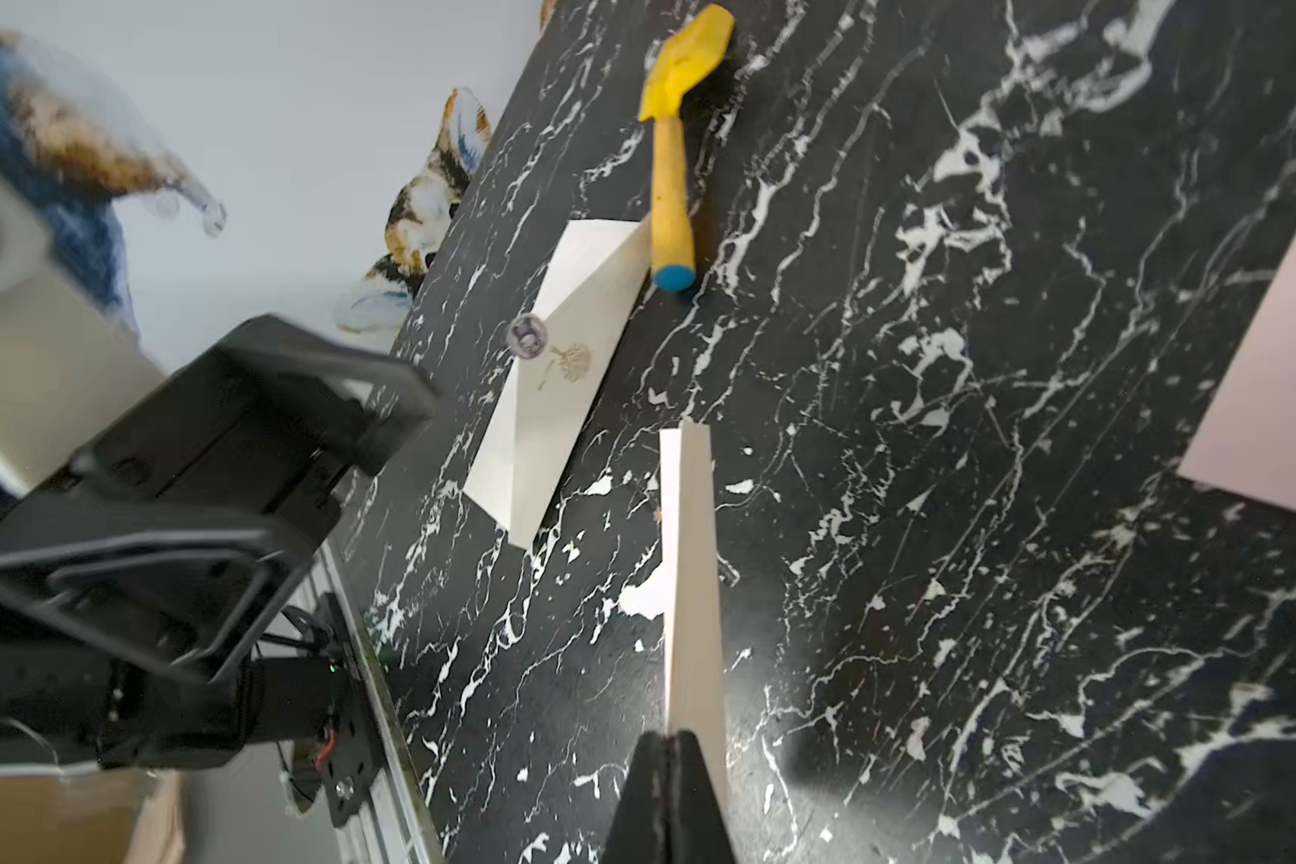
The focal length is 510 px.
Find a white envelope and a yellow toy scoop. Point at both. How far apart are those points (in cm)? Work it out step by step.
White envelope: pixel (538, 396), depth: about 31.9 cm
Yellow toy scoop: pixel (690, 52), depth: about 32.0 cm
Difference across the image: about 22.2 cm
Depth difference = 32.0 - 31.9 = 0.1 cm
Distance = sqrt(difference across the image^2 + depth difference^2) = sqrt(22.2^2 + 0.1^2) = 22.2 cm
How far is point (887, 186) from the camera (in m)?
0.244
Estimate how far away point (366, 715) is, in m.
0.416
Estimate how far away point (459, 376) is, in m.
0.463
